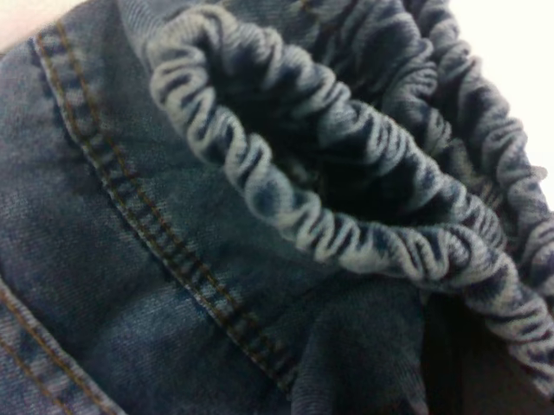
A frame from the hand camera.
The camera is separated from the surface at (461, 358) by 10 cm.
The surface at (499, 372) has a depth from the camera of 9 cm.
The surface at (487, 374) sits 9 cm from the camera.
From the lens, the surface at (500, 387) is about 9 cm away.
